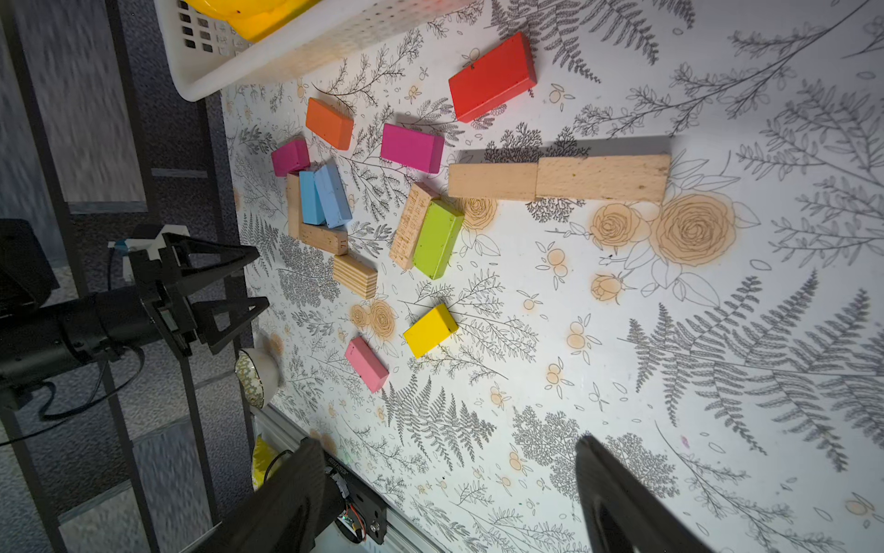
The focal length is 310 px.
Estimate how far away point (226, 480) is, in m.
0.65
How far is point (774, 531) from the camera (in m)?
0.18
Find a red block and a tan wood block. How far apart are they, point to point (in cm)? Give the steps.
Red block: at (498, 75), depth ≈ 21.5 cm
Tan wood block: at (421, 194), depth ≈ 27.4 cm
Difference in the image plane ≈ 8.5 cm
Depth difference = 27.4 − 21.5 = 5.9 cm
Distance = √(difference in the image plane² + depth difference²) = √(8.5² + 5.9²) = 10.3 cm
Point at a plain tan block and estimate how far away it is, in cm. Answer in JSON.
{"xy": [609, 177], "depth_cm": 18.8}
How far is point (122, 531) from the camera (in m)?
0.52
